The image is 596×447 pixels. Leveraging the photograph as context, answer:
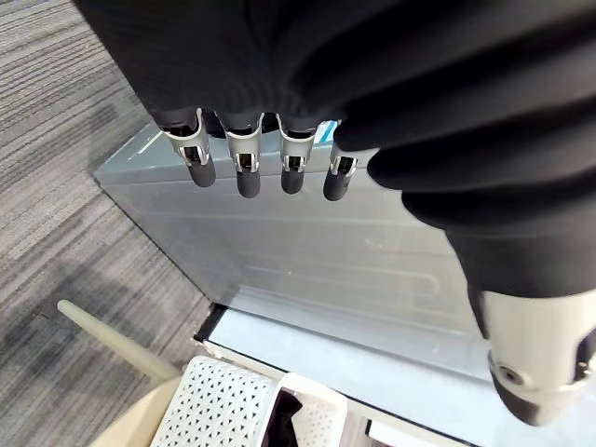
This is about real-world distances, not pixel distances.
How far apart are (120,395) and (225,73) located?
2.881 feet

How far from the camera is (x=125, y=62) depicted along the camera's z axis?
0.064 metres

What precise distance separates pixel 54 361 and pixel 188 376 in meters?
0.464

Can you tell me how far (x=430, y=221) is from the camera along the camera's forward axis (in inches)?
2.77

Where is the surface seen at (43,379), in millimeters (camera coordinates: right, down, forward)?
(-532, 300, 571)

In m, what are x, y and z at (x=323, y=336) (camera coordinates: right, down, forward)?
(0.053, 0.287, 0.775)

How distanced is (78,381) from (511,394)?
812mm

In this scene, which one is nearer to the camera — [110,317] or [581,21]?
[581,21]

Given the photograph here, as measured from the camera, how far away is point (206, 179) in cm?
18.0

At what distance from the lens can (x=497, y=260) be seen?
7.7 centimetres

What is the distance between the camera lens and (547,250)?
6.8 cm

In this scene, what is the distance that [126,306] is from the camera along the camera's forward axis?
70.2 centimetres

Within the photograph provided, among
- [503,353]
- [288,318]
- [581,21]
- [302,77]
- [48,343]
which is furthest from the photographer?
[288,318]

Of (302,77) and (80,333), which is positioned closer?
(302,77)

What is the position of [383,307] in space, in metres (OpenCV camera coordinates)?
(0.152, 0.145, 0.541)

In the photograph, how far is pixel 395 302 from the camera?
50.5 cm

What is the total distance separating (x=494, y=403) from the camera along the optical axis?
0.524 metres

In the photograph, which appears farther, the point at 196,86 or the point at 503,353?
the point at 503,353

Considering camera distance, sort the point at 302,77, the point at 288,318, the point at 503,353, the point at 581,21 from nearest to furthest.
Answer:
the point at 581,21, the point at 302,77, the point at 503,353, the point at 288,318

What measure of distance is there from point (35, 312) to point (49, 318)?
2.7cm

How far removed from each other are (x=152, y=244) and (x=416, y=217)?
2.616 feet

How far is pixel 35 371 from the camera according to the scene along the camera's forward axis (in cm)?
56.1
